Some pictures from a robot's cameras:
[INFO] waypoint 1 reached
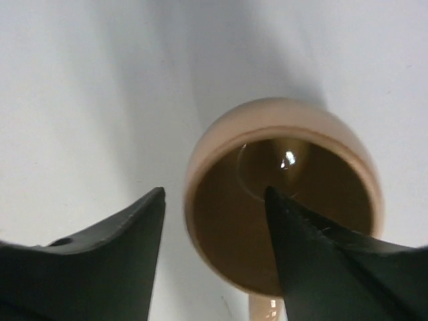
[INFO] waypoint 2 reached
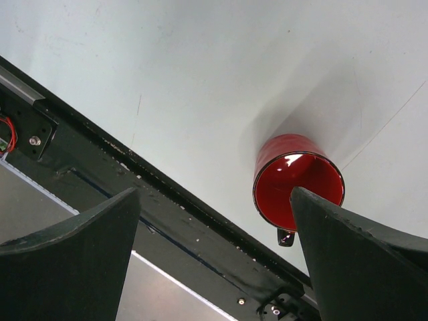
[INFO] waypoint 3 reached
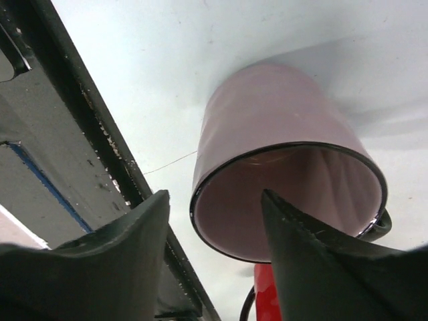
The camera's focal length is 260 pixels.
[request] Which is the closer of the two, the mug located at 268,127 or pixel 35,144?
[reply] That would be the mug located at 268,127.
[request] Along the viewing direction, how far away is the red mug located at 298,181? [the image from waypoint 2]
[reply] Looks like 33.4 centimeters.
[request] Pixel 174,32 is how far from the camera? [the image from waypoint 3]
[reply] I'd estimate 14.7 centimeters.
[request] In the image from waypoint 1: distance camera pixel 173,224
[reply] The depth is 22.8 centimeters.
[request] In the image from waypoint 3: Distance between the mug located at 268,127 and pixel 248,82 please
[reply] My estimate is 4.9 centimeters.
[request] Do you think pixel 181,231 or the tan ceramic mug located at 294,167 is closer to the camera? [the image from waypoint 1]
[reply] The tan ceramic mug located at 294,167 is in front.
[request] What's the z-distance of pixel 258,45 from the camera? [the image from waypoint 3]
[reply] It's about 15.1 centimeters away.
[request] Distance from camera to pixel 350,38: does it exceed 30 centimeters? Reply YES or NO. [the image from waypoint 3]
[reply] NO.
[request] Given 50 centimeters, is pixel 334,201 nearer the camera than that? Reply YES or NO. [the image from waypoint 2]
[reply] YES.
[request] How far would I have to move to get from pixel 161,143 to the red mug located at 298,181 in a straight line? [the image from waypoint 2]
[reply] Just about 18.6 centimeters.
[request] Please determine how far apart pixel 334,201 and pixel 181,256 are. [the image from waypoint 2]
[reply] Looks like 25.1 centimeters.
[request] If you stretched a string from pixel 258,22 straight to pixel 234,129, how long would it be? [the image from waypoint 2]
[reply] About 12.3 centimeters, straight-line.
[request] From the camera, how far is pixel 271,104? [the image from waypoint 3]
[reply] Its depth is about 11.7 centimeters.
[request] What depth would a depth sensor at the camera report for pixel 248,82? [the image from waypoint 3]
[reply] Somewhere near 14.2 centimeters.
